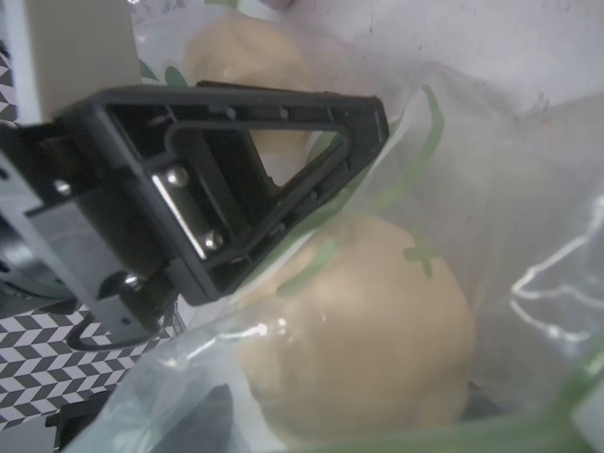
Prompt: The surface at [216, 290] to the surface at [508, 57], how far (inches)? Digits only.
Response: 4

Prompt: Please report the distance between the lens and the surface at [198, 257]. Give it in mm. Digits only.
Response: 81

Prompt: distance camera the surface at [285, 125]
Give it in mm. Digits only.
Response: 84

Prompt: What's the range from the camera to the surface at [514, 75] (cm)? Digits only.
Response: 8

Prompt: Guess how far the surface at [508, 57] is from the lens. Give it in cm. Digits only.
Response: 8

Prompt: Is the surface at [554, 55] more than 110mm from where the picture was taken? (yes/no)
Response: no

